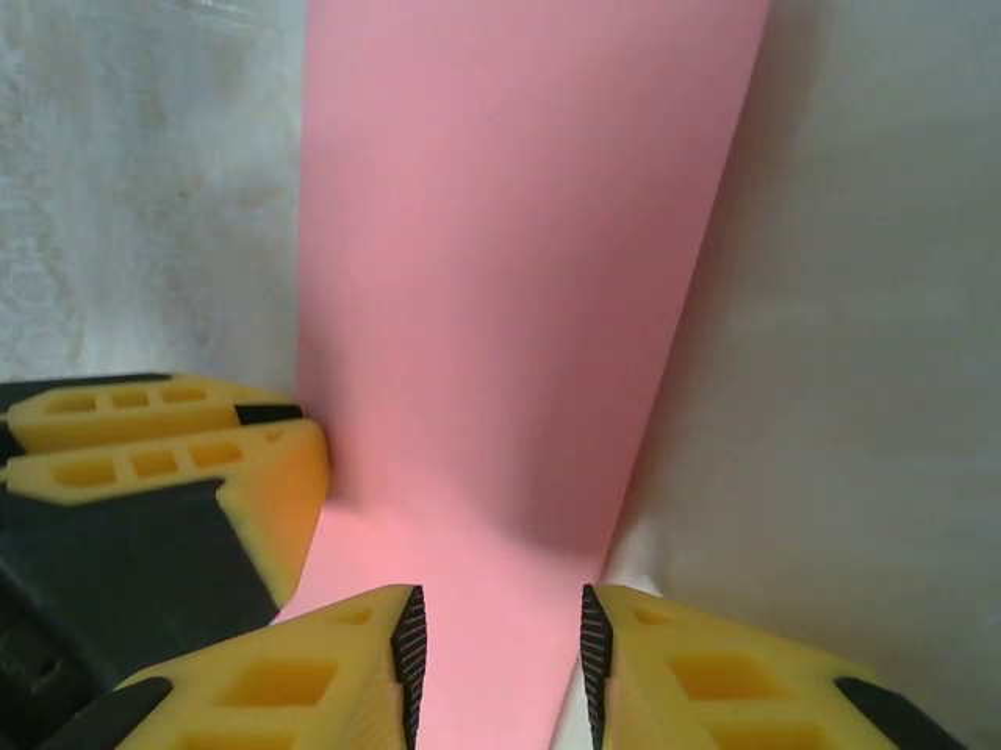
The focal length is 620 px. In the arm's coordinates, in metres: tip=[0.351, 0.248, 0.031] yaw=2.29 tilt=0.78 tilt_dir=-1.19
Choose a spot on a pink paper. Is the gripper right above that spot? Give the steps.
Pink paper: pixel (512, 157)
Going straight down, the gripper lands at: (582, 565)
Error right in the image ≈ -0.015 m
Error up in the image ≈ 0.069 m
Image right, in the arm's axes = (cos(yaw), sin(yaw)) = (cos(2.29), sin(2.29)) = (-0.659, 0.752)
Image up, in the arm's axes = (-sin(yaw), cos(yaw)) = (-0.752, -0.659)
Move = error right * image right + error up * image up = -0.015 * (-0.659, 0.752) + 0.069 * (-0.752, -0.659) = (-0.042, -0.057) m
New position = tip + move = (0.351, 0.248) + (-0.042, -0.057) = (0.309, 0.191) m
Length of the move = sqrt((-0.042)^2 + (-0.057)^2) = 0.071 m
Lined up (within 0.02 m)? 0.071 >= 0.02, so no
